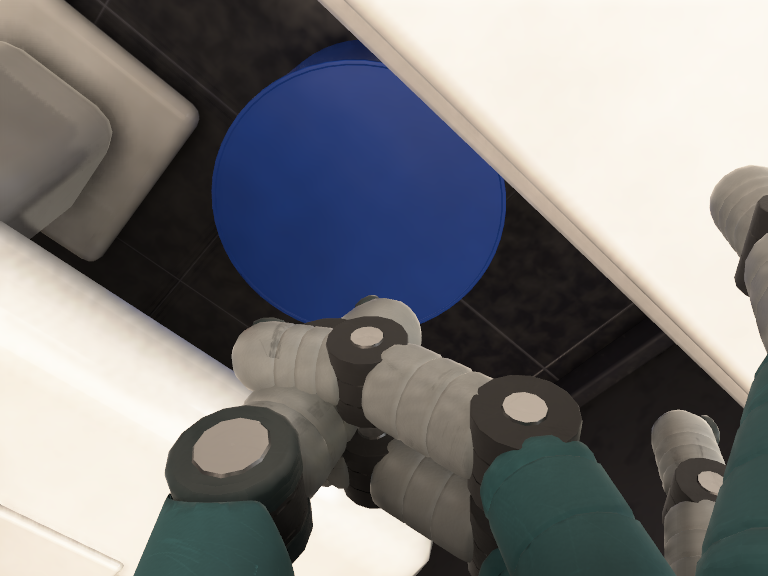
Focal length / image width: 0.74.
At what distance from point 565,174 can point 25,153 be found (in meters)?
0.829

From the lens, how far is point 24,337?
1.011ft

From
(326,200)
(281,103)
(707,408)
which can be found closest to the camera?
(281,103)

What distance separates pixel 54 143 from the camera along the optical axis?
87.6 cm

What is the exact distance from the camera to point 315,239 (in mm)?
891

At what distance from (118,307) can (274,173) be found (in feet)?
1.714

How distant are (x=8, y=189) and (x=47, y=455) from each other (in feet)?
1.861

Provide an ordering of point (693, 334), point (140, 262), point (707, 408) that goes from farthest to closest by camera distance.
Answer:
point (140, 262)
point (707, 408)
point (693, 334)

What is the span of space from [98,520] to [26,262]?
0.177m

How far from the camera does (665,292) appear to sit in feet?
0.923

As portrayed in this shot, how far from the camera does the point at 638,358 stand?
128.8 cm

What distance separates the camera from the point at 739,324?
0.949 feet

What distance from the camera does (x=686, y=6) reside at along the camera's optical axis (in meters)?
0.216

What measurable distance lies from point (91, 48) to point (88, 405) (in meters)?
0.900

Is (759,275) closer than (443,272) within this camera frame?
Yes

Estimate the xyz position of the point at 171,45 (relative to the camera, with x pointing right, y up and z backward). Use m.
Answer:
(-0.391, 0.446, -1.050)

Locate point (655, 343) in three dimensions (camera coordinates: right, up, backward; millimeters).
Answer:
(602, -123, -1266)

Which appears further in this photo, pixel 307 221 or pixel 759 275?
pixel 307 221

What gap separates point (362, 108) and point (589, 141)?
1.919 ft

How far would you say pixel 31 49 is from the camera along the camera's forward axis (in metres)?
1.003

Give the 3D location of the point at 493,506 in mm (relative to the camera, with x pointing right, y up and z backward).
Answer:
(16, -32, -83)

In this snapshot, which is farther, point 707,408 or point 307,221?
point 707,408

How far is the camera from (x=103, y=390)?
1.062 feet
